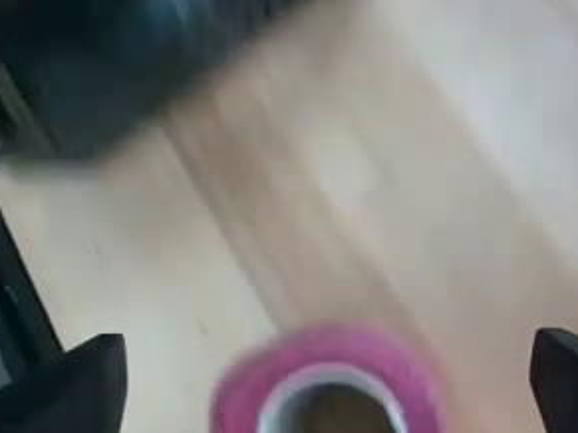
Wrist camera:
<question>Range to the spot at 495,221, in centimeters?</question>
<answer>18.0 cm</answer>
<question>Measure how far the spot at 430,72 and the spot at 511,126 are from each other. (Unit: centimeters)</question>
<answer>2.9 cm</answer>
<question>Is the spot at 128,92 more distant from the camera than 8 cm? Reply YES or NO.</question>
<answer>YES</answer>
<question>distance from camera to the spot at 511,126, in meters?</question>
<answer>0.185 m</answer>
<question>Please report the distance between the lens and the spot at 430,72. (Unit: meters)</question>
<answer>0.194 m</answer>
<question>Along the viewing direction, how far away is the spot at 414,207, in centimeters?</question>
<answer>18.6 cm</answer>
